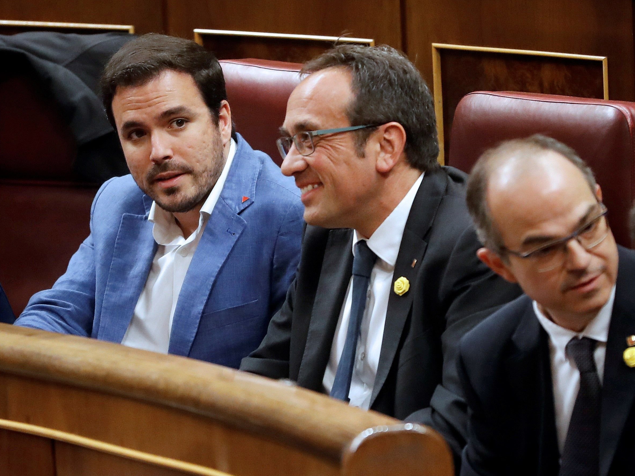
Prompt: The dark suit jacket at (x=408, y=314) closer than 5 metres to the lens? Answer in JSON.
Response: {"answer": true}

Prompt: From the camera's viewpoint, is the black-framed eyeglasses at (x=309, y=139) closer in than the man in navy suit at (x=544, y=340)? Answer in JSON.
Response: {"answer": false}

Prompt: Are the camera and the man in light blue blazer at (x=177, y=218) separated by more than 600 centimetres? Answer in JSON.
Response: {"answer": false}

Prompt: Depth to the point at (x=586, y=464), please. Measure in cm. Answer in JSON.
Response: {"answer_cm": 231.4}

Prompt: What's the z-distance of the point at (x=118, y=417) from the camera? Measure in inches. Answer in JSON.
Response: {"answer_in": 92.9}

